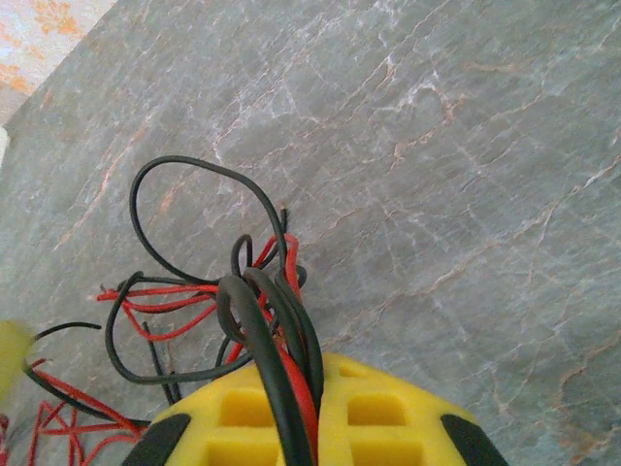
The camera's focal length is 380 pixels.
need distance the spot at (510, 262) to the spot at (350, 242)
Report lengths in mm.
~75 millimeters

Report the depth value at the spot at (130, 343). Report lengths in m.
~0.278 meters

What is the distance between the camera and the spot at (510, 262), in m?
~0.152 meters

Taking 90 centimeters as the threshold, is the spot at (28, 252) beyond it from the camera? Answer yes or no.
No

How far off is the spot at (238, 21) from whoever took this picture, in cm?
~31.0 centimeters

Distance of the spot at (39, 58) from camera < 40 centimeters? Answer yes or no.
No

